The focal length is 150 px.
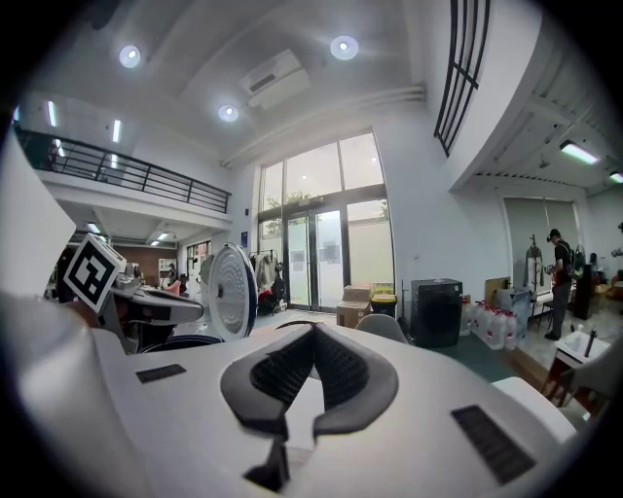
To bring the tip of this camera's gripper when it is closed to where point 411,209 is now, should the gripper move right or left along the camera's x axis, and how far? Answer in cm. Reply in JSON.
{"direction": "right", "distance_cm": 204.5}

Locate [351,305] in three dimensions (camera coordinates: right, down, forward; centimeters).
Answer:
(70.6, 98.1, 258.0)

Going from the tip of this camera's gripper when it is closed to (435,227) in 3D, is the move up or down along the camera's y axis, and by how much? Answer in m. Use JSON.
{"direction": "up", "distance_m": 0.561}

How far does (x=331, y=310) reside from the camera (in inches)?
147.38

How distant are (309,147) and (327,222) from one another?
2.676m

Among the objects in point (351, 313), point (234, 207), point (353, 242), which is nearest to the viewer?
point (351, 313)

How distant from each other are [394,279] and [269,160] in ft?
18.085

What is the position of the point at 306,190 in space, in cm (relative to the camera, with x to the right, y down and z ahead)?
(-21.4, -186.3, 422.2)

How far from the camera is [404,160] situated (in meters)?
2.743

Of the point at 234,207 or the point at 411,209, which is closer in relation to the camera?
the point at 411,209

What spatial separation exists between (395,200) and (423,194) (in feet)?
2.058

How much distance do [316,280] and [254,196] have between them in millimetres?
3529

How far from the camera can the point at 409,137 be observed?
2.653m

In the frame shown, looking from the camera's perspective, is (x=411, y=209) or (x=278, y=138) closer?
(x=411, y=209)

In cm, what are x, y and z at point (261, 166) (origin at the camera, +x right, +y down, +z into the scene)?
(-196.2, -323.9, 497.0)

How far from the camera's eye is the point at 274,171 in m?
4.868

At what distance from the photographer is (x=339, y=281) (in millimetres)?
3689

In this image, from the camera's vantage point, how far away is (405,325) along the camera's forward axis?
2.315 m

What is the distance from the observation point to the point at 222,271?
1.349ft

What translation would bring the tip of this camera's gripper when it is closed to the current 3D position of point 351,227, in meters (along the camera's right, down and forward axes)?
(0.966, -0.682, 3.480)

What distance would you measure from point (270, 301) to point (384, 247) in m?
3.244

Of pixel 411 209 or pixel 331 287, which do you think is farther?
pixel 331 287

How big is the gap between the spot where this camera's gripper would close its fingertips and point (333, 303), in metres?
3.881

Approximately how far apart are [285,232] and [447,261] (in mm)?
4171

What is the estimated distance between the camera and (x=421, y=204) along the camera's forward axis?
8.479ft

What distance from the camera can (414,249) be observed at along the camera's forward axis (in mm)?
2639

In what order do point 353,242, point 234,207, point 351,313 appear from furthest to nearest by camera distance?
1. point 234,207
2. point 353,242
3. point 351,313
